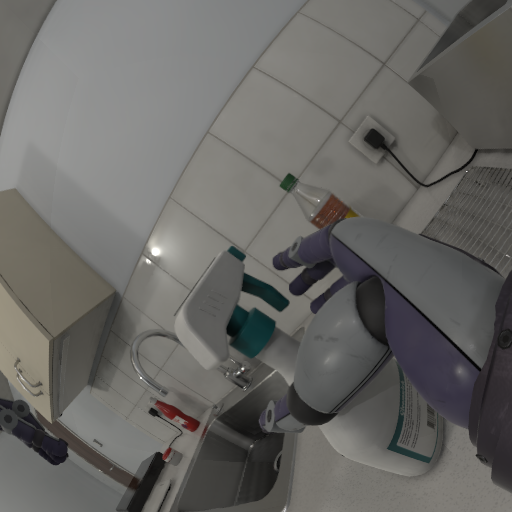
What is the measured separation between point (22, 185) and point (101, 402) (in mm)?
1195

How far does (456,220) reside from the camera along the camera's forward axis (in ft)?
1.069

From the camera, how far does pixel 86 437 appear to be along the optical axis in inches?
58.91

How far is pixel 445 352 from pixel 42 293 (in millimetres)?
886

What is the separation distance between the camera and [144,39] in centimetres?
53.2

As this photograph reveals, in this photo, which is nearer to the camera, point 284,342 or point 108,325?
point 284,342

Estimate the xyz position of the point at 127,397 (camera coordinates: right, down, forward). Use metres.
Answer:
(-0.629, 0.693, 1.049)

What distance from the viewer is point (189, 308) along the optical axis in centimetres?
15.6

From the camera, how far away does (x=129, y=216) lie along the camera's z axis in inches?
28.45

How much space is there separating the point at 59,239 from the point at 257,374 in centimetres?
86.3

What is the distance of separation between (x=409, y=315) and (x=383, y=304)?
0.045ft

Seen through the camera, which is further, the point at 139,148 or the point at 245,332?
the point at 139,148

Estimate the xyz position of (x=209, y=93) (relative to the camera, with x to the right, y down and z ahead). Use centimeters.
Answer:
(-11.8, -41.1, 56.9)

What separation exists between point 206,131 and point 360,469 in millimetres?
727

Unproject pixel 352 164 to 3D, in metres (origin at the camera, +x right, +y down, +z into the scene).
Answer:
(0.228, -0.216, 0.565)

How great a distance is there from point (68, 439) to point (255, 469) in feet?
8.184

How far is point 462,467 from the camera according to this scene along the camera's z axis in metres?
0.121

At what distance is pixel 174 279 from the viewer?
2.482 ft

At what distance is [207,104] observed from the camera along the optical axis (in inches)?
22.84

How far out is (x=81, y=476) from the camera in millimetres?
2058

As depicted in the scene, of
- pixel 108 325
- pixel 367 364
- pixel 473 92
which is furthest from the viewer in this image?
pixel 108 325

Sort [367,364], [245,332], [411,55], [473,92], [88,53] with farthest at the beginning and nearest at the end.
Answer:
[88,53] > [411,55] > [473,92] > [245,332] > [367,364]
